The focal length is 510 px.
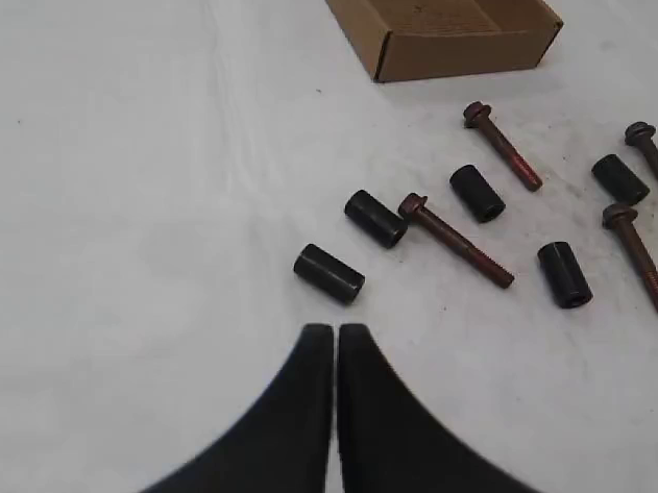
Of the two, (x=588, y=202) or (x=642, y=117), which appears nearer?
(x=588, y=202)

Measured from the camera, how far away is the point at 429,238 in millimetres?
295

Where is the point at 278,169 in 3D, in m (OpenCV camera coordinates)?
(-0.030, -0.046, 0.307)

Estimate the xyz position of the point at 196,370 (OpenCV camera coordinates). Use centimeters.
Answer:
(-5.8, 5.4, 23.0)

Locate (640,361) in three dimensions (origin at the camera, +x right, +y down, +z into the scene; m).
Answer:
(0.161, 0.059, 0.271)

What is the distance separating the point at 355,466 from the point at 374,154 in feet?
0.87

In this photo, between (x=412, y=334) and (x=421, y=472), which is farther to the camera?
(x=412, y=334)

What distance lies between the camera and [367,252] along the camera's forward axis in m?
0.28

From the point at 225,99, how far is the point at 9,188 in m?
0.14

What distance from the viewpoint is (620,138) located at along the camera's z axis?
0.38m

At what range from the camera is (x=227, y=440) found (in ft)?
0.24

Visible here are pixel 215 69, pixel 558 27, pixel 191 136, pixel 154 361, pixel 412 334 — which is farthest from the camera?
pixel 558 27

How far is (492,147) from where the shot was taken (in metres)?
0.35

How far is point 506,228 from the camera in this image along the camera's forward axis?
0.31 m

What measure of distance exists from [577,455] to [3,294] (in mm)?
266

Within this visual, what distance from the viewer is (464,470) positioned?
0.07m

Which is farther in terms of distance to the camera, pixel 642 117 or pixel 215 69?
pixel 642 117

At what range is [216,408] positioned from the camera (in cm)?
22.2

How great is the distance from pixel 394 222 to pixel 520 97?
19.1 centimetres

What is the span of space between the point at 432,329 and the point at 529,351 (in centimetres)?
5.0

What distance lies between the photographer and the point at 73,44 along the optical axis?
1.122 ft

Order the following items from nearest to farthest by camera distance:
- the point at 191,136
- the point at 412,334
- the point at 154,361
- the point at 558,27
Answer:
1. the point at 154,361
2. the point at 412,334
3. the point at 191,136
4. the point at 558,27

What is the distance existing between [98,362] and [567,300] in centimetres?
23.5
